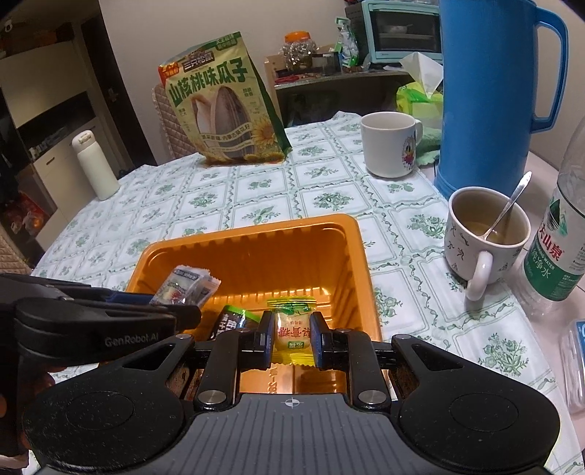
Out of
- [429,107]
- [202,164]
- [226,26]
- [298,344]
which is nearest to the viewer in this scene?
[298,344]

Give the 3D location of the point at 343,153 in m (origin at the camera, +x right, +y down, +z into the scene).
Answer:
(0.092, -0.178, 0.461)

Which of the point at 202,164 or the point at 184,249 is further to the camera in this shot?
the point at 202,164

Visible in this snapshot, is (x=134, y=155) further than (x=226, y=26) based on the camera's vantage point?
Yes

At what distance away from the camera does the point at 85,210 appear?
566 mm

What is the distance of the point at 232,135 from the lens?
0.46 metres

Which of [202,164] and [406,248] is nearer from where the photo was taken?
[406,248]

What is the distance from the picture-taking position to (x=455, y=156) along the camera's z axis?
11.11 inches

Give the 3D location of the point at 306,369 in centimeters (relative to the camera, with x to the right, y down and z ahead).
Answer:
(1.2, 9.4, 20.8)

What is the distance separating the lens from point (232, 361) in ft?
0.24

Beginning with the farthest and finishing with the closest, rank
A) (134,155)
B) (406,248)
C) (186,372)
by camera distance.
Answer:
1. (134,155)
2. (406,248)
3. (186,372)

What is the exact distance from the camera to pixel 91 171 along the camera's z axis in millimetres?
520

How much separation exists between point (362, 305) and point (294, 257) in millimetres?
97

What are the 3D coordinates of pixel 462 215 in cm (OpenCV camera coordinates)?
(17.1, -3.8, 23.5)

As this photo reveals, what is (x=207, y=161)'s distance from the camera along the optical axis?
0.56 m

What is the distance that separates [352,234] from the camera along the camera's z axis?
21.8 cm

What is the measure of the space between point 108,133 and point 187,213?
304.5 cm

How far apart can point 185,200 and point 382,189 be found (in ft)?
1.08

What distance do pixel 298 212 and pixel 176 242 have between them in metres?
0.17

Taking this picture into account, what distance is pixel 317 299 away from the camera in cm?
25.6

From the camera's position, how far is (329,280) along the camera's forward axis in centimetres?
25.5

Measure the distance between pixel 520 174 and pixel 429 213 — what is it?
5.52 inches

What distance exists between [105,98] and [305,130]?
3.10m
